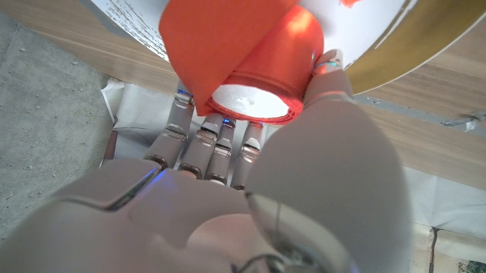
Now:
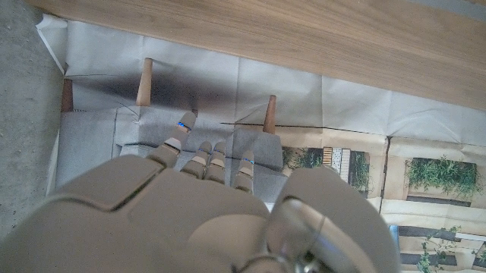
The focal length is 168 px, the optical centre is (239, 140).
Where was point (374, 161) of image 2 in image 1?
[416, 256]
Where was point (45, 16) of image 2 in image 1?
[109, 81]
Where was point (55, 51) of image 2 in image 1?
[110, 104]
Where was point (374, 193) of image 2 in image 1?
out of view
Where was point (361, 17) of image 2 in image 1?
[401, 128]
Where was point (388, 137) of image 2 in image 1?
[434, 229]
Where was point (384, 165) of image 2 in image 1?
[430, 263]
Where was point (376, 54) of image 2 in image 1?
[418, 151]
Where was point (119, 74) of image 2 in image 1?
[157, 129]
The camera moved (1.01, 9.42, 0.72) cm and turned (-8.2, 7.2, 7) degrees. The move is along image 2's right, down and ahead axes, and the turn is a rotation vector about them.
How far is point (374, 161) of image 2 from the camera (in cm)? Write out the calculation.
Same point in image 1: (416, 256)
Lens distortion: small, but non-square pixels can throw off triangulation
Depth by eye ≈ 50.7 cm
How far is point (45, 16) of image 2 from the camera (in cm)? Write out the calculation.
Same point in image 1: (109, 81)
Lens distortion: small, but non-square pixels can throw off triangulation
Depth by eye ≈ 37.0 cm
